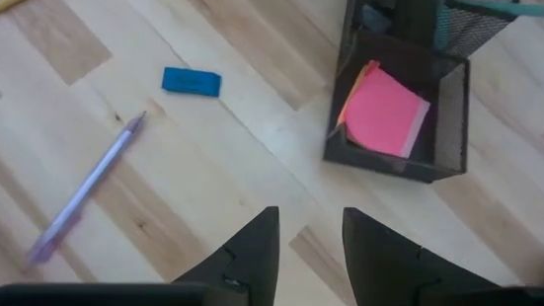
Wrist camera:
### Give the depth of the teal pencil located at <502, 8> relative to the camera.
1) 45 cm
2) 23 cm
2) 23 cm

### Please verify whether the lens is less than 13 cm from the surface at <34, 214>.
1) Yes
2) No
2) No

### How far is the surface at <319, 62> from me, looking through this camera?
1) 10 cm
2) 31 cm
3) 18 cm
2) 31 cm

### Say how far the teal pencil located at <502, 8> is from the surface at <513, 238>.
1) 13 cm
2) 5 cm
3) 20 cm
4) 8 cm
3) 20 cm

